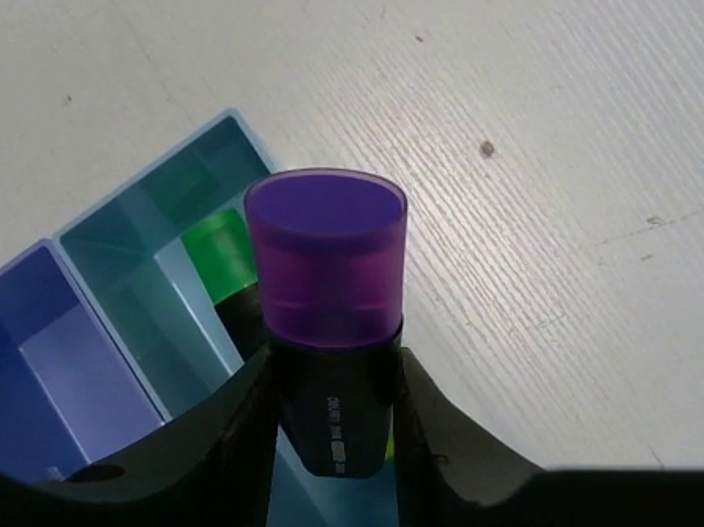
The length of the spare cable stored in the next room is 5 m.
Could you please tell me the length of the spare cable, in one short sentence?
The spare cable is 5 m long.

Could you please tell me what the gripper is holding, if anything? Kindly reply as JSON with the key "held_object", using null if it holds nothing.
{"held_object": "black object with a translucent purple top"}

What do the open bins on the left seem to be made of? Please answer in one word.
Plastic

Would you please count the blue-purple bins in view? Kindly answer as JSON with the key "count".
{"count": 1}

